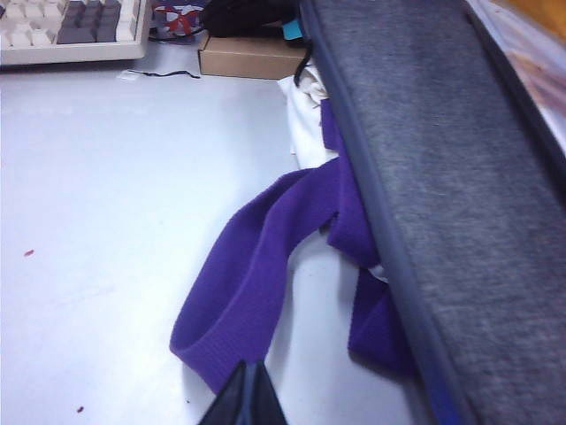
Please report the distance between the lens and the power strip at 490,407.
I'd need a view that shows the power strip, and this one doesn't.
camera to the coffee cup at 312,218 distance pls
I can't find the coffee cup in this picture.
Is a purple strap in the frame?
Yes.
